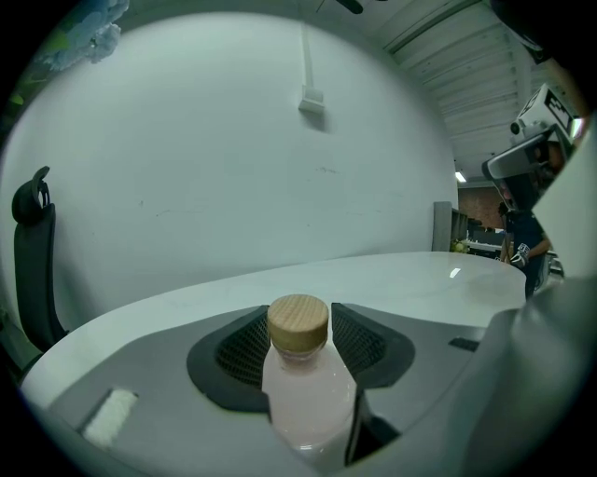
Q: If you measured straight from pixel (199,266) to pixel (397,140) with a ruler, what would you get in centimetres? Round it.
A: 104
Q: Which of these is closer to the viewer: pixel (373,228) or pixel (189,249)?
A: pixel (189,249)
Q: Order pixel (273,108) and pixel (374,247) by distance to the camera: which is closest?
A: pixel (273,108)
